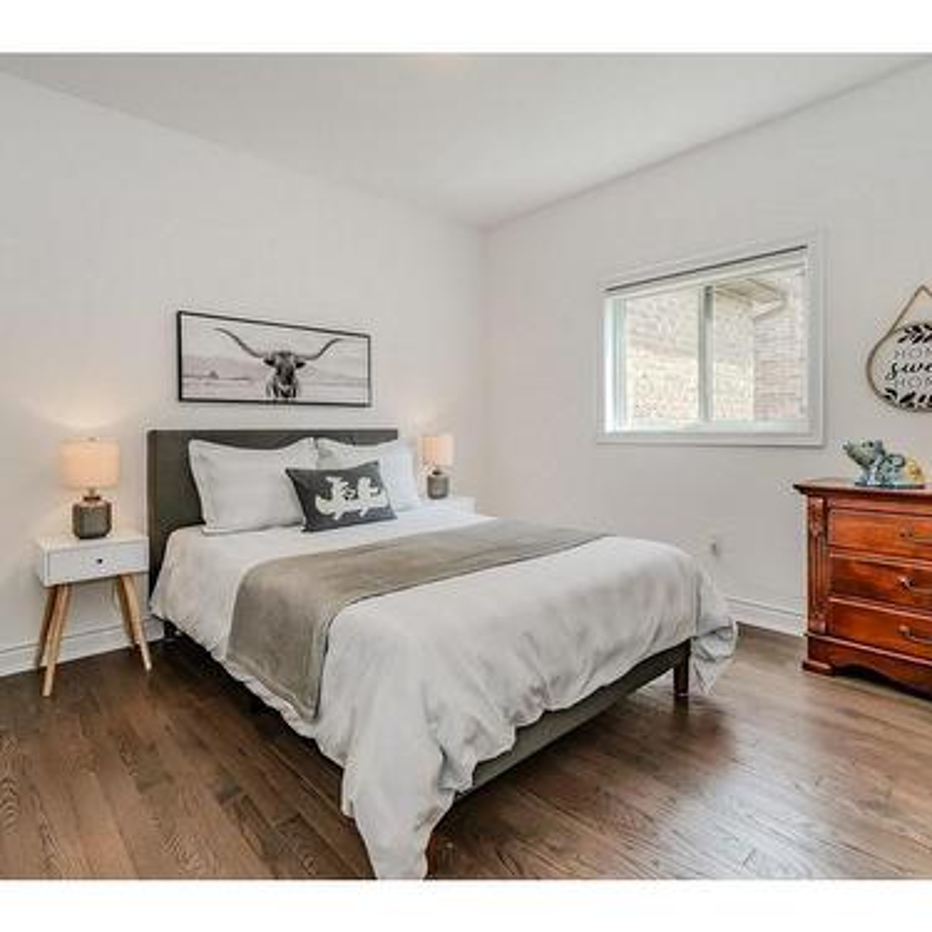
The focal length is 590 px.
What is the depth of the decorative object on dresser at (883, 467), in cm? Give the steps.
Edges: (842, 445), (925, 484)
Physical size ≈ 39.0 cm
Size in the image = √((925 − 842)² + (484 − 445)²) = 92 px
Depth = focal length × physical size / size in the image = 590 × 39.0 / 92 = 250.1 cm
